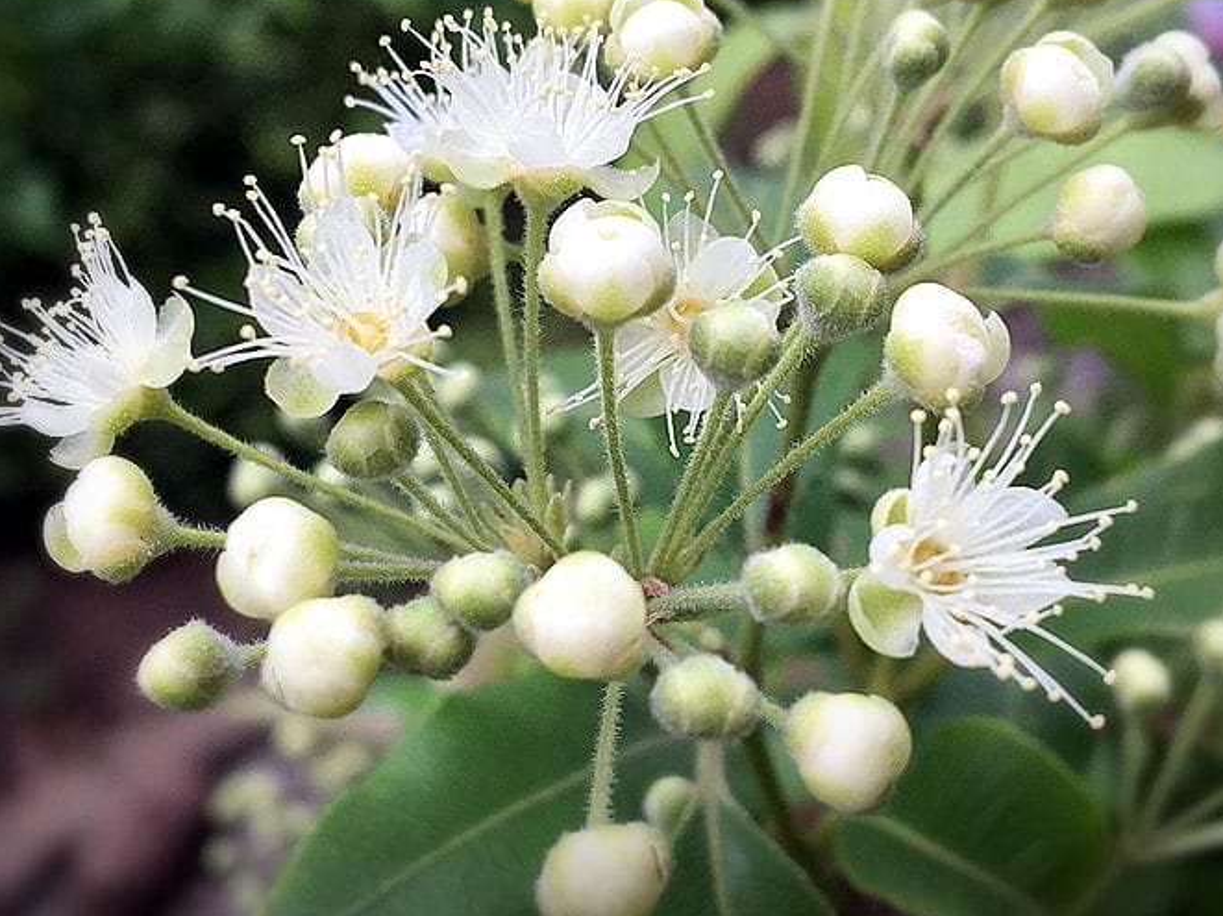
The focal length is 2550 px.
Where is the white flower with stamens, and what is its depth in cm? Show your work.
Position in the image: (518, 106)
Endpoints: (359, 80), (674, 106)
Apparent size = sqrt((674 - 359)^2 + (106 - 80)^2) = 316 px
Real size ≈ 1.6 cm
Distance = focal length * real size / apparent size = 2550 * 1.6 / 316 = 12.9 cm
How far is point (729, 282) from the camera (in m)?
0.13
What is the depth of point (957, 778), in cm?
13.7
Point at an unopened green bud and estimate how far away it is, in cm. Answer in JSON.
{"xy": [705, 698], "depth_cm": 11.7}
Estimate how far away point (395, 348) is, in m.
0.12
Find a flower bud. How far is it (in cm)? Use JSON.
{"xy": [583, 618], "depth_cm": 11.5}
